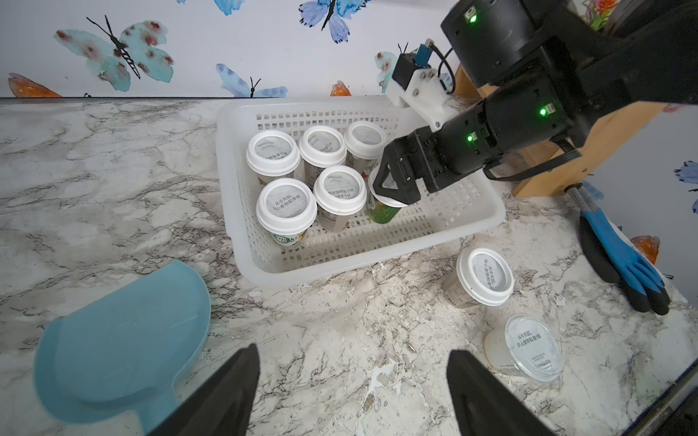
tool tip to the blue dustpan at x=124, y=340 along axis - 0.118 m.
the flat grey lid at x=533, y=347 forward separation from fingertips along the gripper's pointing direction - 0.138 m.
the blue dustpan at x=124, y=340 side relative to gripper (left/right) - Left.
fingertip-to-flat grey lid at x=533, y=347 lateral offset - Right: 0.220 m.
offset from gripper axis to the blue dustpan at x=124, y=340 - Left: 0.244 m; down: 0.136 m.
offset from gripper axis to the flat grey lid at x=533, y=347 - Right: 0.220 m; down: 0.172 m.
